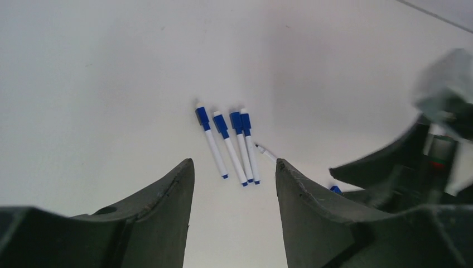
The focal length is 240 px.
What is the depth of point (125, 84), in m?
0.318
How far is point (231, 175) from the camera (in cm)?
34.0
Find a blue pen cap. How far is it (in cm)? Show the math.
Location: (219, 121)
Edge pixels: (215, 112), (226, 138)
Size in pixels = √((226 - 215)² + (138 - 112)²) = 28 px
Real size ≈ 4.1 cm
Distance from the camera = focal length · real size / size in pixels = 240 · 4.1 / 28 = 35.1 cm
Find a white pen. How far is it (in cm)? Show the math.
Location: (201, 113)
Edge pixels: (197, 103), (225, 178)
Size in pixels = √((225 - 197)² + (178 - 103)²) = 80 px
Real size ≈ 11.4 cm
Distance from the camera = focal length · real size / size in pixels = 240 · 11.4 / 80 = 34.2 cm
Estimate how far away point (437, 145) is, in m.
0.183
